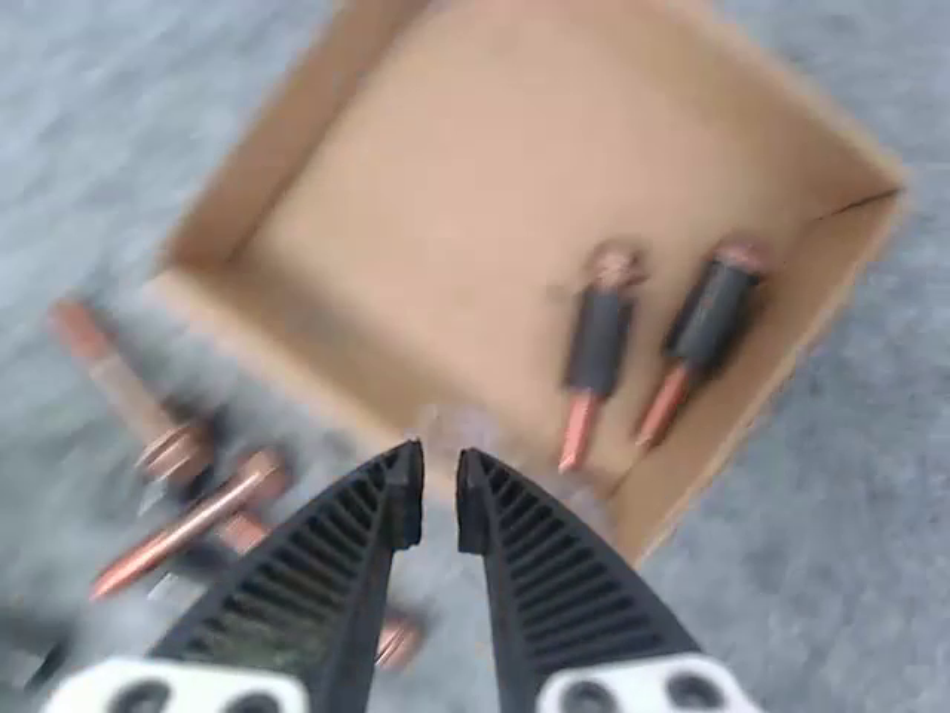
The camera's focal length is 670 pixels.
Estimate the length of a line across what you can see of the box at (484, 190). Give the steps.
Actual size ~ 18.2 cm
Opposite edges: (305, 58), (765, 399)
Apparent size = sqrt((765 - 305)**2 + (399 - 58)**2) = 573 px
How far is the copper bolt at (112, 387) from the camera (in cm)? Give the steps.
Actual size ~ 7.5 cm
Opposite edges: (54, 327), (197, 476)
Apparent size = sqrt((197 - 54)**2 + (476 - 327)**2) = 207 px
Depth = focal length * actual size / apparent size = 670 * 7.5 / 207 = 24.3 cm
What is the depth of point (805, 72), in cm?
25.3
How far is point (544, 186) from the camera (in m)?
0.245
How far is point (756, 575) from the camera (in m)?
0.241
